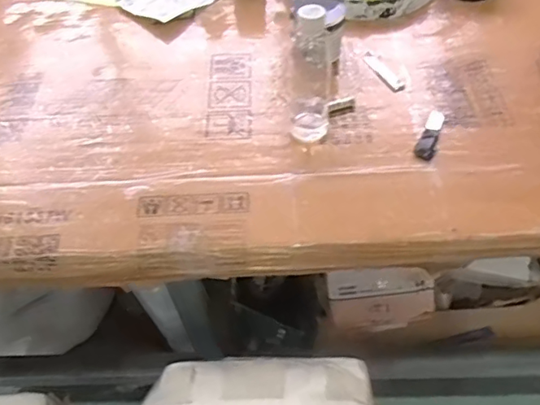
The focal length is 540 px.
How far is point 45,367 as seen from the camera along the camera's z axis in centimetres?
103.9

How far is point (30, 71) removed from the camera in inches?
32.66

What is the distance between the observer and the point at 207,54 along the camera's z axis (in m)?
0.845

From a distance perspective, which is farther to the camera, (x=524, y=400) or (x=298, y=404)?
(x=524, y=400)

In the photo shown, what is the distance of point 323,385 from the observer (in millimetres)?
688

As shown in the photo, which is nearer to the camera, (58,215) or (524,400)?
(58,215)

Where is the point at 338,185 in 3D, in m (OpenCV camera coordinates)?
(0.087, -0.021, 0.689)

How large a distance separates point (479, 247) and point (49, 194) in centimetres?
52.7

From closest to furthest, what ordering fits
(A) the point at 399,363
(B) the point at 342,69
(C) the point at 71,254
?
1. (C) the point at 71,254
2. (B) the point at 342,69
3. (A) the point at 399,363

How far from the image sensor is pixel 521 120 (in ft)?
2.466

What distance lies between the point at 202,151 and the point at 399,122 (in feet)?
0.899

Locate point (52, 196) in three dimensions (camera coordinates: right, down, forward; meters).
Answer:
(-0.272, -0.008, 0.679)

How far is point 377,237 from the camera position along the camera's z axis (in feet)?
2.122

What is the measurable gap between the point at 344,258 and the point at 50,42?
592mm

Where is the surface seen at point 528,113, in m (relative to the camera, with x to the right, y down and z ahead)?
(0.361, -0.125, 0.758)

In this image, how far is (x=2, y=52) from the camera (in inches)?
33.62

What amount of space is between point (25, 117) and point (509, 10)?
784 millimetres

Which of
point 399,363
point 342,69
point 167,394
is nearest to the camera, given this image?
point 167,394

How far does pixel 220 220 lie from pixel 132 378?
538 mm

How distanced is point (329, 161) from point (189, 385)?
337mm

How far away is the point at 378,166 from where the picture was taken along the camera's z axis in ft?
2.310

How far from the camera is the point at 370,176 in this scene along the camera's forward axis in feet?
2.283
